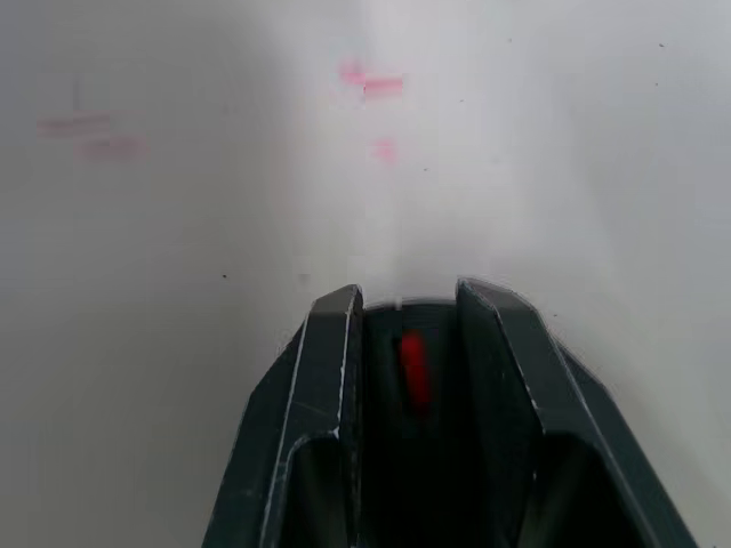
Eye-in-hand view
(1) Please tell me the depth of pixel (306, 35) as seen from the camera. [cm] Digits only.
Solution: 14.4
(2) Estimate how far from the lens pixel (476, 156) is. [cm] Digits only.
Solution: 12.8
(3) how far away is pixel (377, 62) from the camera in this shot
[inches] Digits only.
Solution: 5.5
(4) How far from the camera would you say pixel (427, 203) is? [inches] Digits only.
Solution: 4.9
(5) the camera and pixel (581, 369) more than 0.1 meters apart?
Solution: No
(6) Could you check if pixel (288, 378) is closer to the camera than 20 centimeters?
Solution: Yes
